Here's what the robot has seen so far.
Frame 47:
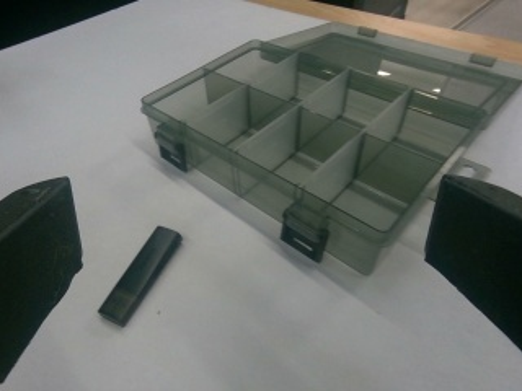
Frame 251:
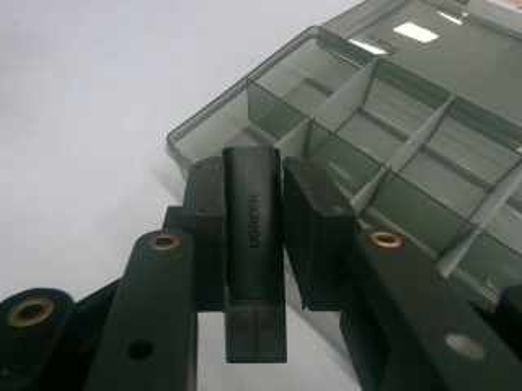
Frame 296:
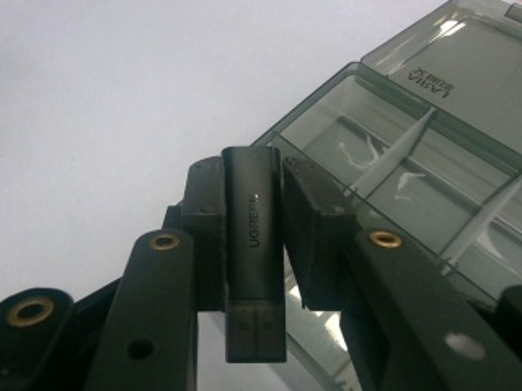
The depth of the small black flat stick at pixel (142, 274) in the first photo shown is 190 millimetres.
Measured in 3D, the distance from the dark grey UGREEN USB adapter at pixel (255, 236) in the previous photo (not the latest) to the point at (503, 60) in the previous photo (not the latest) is 269 millimetres.
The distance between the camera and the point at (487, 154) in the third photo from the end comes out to 264 millimetres.
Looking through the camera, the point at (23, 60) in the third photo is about 268 millimetres away.
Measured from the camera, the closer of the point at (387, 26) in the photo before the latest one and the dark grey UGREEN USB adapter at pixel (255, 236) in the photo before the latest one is the dark grey UGREEN USB adapter at pixel (255, 236) in the photo before the latest one.
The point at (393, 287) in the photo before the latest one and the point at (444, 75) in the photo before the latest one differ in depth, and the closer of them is the point at (393, 287) in the photo before the latest one.
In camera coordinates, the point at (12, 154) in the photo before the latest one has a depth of 236 millimetres.
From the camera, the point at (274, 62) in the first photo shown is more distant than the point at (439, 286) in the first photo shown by 130 millimetres.
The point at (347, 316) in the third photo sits 75 millimetres from the camera.
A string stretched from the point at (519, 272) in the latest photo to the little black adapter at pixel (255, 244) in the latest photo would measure 153 millimetres.
